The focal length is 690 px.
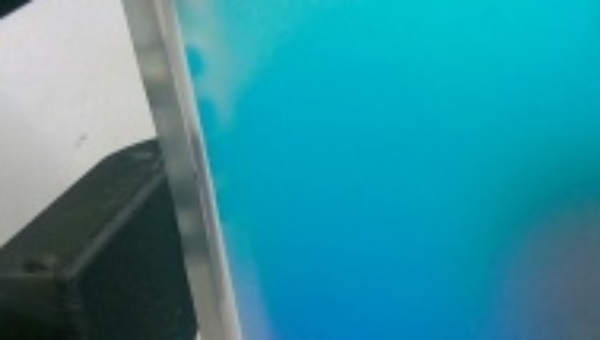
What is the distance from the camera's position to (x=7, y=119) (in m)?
0.39

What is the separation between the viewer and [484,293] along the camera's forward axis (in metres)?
0.08

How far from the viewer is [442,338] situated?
0.269 feet

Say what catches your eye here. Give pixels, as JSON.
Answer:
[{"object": "case", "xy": [465, 249]}]

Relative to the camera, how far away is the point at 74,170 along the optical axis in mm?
340

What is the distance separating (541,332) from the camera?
78mm

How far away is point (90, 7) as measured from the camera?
438mm
